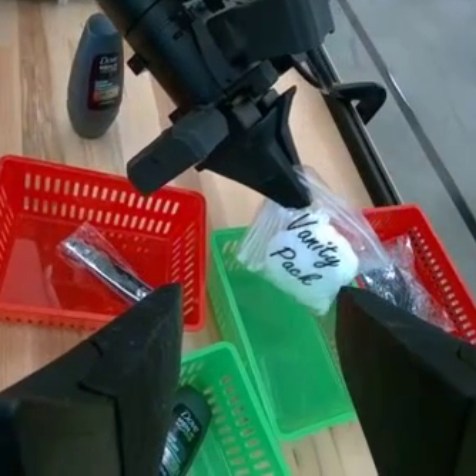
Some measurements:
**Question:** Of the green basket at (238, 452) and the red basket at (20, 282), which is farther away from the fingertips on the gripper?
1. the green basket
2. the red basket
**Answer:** 2

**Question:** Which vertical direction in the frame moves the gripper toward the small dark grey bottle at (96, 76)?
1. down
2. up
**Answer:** 2

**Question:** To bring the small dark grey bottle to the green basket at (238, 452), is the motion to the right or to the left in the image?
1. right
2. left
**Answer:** 1

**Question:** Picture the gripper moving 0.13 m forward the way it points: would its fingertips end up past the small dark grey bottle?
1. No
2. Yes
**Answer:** 1

